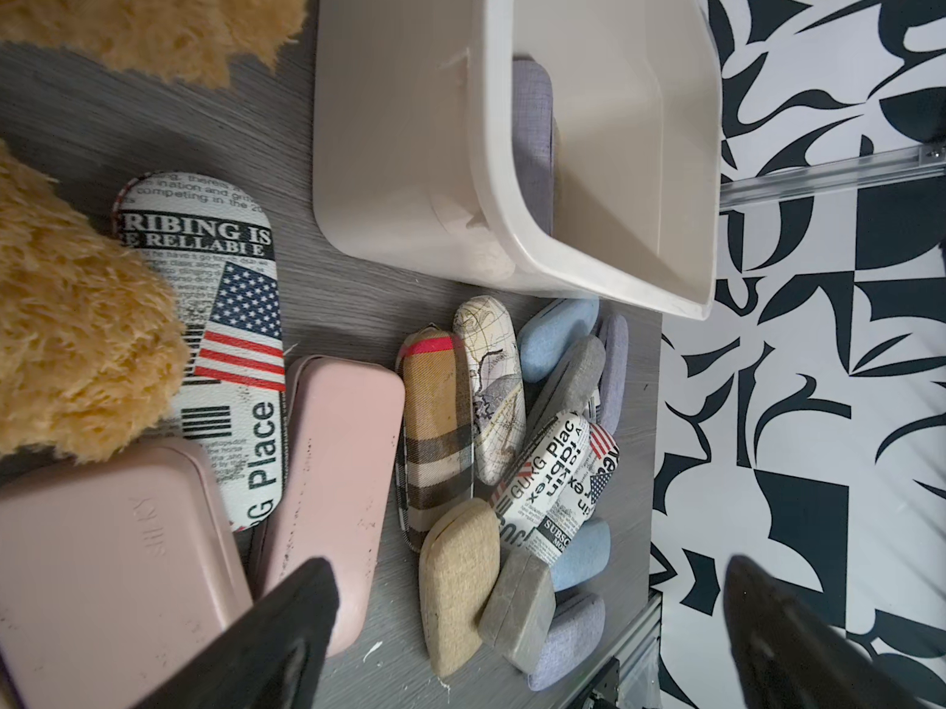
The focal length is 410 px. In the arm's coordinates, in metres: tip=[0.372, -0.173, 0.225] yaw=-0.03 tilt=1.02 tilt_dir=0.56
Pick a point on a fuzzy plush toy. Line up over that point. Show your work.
Fuzzy plush toy: pixel (55, 351)
Where the gripper would land: (237, 470)
Gap right in the image ≈ -0.062 m
Gap up in the image ≈ 0.051 m
Image right, in the arm's axes = (cos(yaw), sin(yaw)) = (cos(-0.03), sin(-0.03)) = (1.000, -0.030)
Image up, in the arm's axes = (-sin(yaw), cos(yaw)) = (0.030, 1.000)
Move = gap right × image right + gap up × image up = -0.062 × (1.000, -0.030) + 0.051 × (0.030, 1.000) = (-0.060, 0.053) m
Target = tip + move = (0.372, -0.173) + (-0.060, 0.053) = (0.312, -0.120) m
Distance to move = √((-0.060)² + 0.053²) = 0.080 m
Lined up before moving (within 0.02 m)? 0.080 ≥ 0.02, so no
